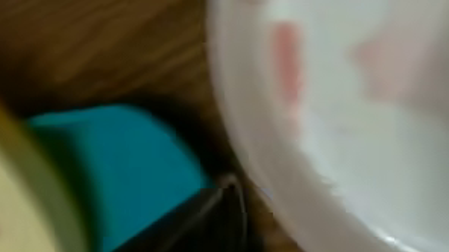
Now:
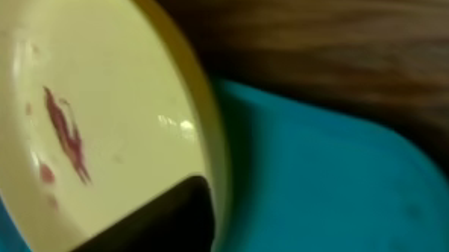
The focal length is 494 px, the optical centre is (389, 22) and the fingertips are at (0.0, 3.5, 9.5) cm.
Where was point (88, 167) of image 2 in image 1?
out of view
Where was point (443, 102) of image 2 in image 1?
[163, 70]
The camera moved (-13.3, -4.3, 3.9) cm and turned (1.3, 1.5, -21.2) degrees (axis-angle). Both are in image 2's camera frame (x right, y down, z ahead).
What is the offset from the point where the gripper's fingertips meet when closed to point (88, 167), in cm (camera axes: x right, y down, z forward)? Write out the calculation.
Same point in image 1: out of view, so can't triangulate
Depth by eye ≈ 27.6 cm
Right of the camera ≈ -17.0 cm
Down from the camera ≈ 8.2 cm
From the fingertips = (right, down, depth) - fingertips = (-17.0, 8.2, 27.6) - (0.0, 3.5, 9.5) = (-17.0, 4.7, 18.1) cm
Between the fingers? no
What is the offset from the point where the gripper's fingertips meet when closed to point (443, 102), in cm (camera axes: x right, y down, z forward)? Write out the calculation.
Same point in image 1: (163, 70)
Lens distortion: small
With the camera's turn undone = (163, 70) rotated by (-1.3, -1.5, 21.2) degrees = (143, -7)
Shift in x = 143 - 443 = -300 px
Pixels from centre = 143 - 389 = -246 px
Depth = (focal length * move right - pixels from centre * move ahead) / shift = (494 * (-13.3) - (-246) * 3.9) / (-300) = (-6570.2 - (-959.4)) / (-300) = -5610.8 / (-300) = 18.7 cm
Right of the camera = (x - centre x) * depth / focal length = (443 - 389) * 18.7 / 494 = 2.0 cm
Down from the camera = (y - centre y) * depth / focal length = (102 - 22) * 18.7 / 494 = 3.0 cm
From the fingertips = (right, down, depth) - fingertips = (2.0, 3.0, 18.7) - (0.0, 3.5, 9.5) = (2.0, -0.5, 9.2) cm
Between the fingers? no
